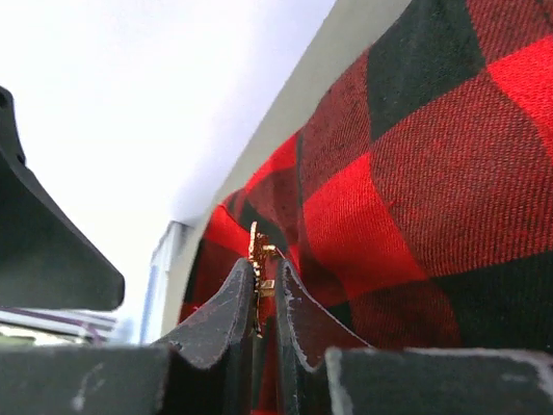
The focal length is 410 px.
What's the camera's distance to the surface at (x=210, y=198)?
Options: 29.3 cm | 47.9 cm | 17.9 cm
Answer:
47.9 cm
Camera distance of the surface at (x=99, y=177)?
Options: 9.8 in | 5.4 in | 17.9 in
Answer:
17.9 in
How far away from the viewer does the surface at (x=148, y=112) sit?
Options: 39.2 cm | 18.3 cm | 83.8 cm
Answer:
39.2 cm
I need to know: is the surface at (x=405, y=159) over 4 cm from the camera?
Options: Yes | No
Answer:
Yes
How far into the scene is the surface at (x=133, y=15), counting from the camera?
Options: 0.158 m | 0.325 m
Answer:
0.325 m
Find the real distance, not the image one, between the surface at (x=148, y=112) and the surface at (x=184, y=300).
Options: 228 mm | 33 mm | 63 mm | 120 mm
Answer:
228 mm
